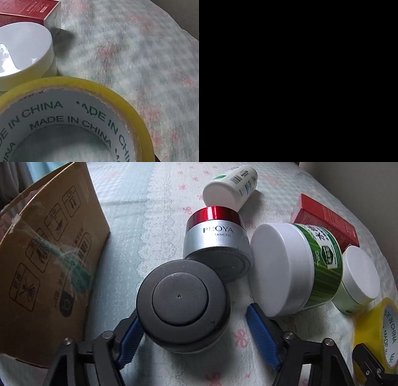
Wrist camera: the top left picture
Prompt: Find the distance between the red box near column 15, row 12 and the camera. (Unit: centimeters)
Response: 14.2

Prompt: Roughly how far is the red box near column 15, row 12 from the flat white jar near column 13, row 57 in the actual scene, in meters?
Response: 0.064

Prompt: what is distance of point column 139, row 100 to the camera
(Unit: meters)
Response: 0.152

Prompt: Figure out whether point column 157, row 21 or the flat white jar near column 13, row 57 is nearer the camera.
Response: flat white jar near column 13, row 57

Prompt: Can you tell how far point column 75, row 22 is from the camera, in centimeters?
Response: 21.7

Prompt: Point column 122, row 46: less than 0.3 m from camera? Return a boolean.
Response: True

